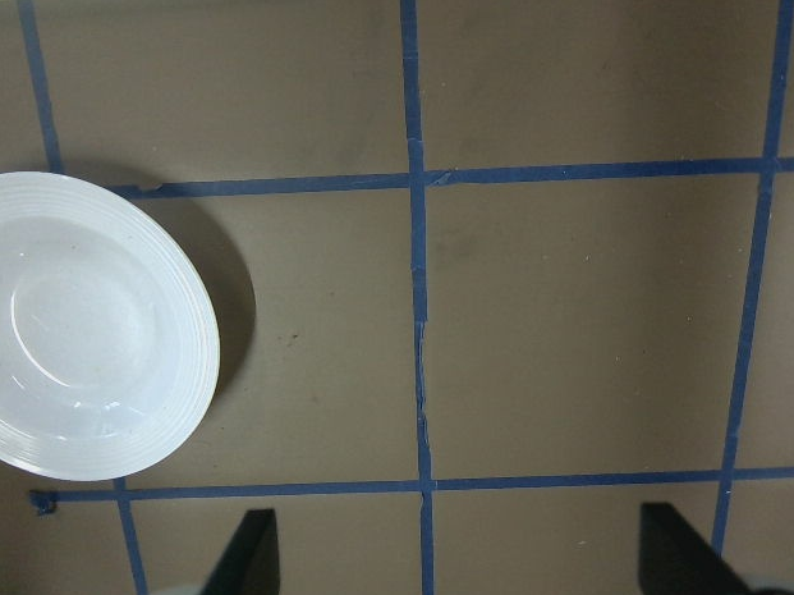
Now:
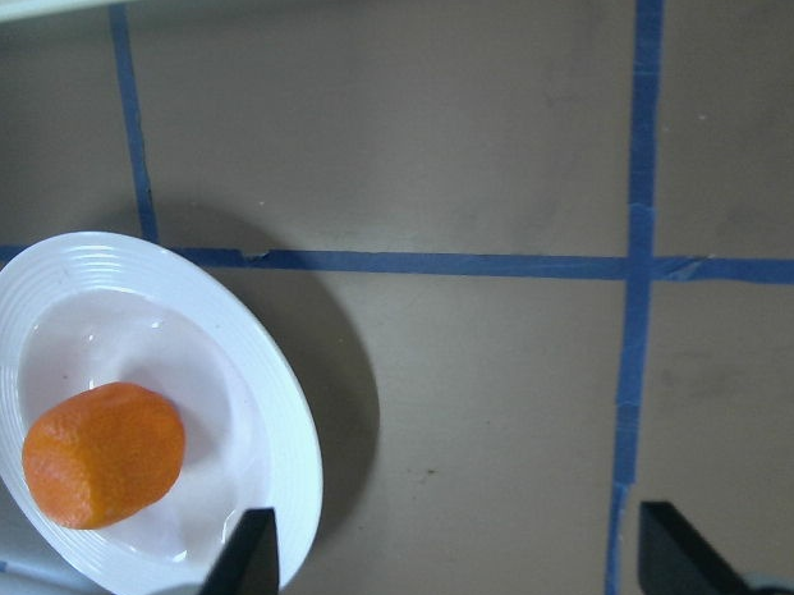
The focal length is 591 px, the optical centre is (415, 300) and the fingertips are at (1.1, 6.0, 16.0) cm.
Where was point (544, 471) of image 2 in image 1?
[371, 322]
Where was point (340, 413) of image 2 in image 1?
[224, 302]
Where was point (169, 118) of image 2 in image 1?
[73, 87]
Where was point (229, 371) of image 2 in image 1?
[139, 273]
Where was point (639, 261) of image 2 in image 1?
[417, 175]
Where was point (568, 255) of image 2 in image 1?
[374, 173]
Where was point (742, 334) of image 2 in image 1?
[477, 215]
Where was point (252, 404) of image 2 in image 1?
[158, 296]
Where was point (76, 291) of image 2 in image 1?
[11, 217]
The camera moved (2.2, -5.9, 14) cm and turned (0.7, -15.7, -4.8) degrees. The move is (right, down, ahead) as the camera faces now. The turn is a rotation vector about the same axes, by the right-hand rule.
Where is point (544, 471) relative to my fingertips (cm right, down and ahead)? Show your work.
Match in image 1: (371, 322)
Lens distortion: small
Without the rotation = (371, 322) rotated by (-0.7, 15.7, 4.8) degrees = (532, 333)
Shift in y = 333 − 471 = -138 px
Pixels from centre = 333 − 300 = 33 px
Depth = (focal length × move down − pixels from centre × move ahead) / shift = (591 × (-5.9) − 33 × 14) / (-138) = (-3486.9 − 462) / (-138) = -3948.9 / (-138) = 28.6 cm
Right of the camera = (x − centre x) × depth / focal length = (544 − 415) × 28.6 / 591 = 6.2 cm
Down from the camera = (y − centre y) × depth / focal length = (471 − 300) × 28.6 / 591 = 8.3 cm
Offset = (right, down, depth) − fingertips = (6.2, 8.3, 28.6) − (1.1, 6.0, 16.0) = (5.1, 2.3, 12.6) cm
Between the fingers? no
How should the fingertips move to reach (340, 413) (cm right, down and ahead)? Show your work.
Match in image 1: (224, 302)
Lens distortion: small
Without the rotation = (224, 302) rotated by (-0.7, 15.7, 4.8) degrees = (392, 300)
Shift in y = 300 − 413 = -113 px
Pixels from centre = 300 − 300 = 0 px
Depth = (focal length × move down − pixels from centre × move ahead) / shift = (591 × (-5.9) − 0 × 14) / (-113) = (-3486.9 − 0) / (-113) = -3486.9 / (-113) = 30.9 cm
Right of the camera = (x − centre x) × depth / focal length = (340 − 415) × 30.9 / 591 = -3.9 cm
Down from the camera = (y − centre y) × depth / focal length = (413 − 300) × 30.9 / 591 = 5.9 cm
Offset = (right, down, depth) − fingertips = (-3.9, 5.9, 30.9) − (1.1, 6.0, 16.0) = (-5.0, -0.1, 14.9) cm
Between the fingers? no
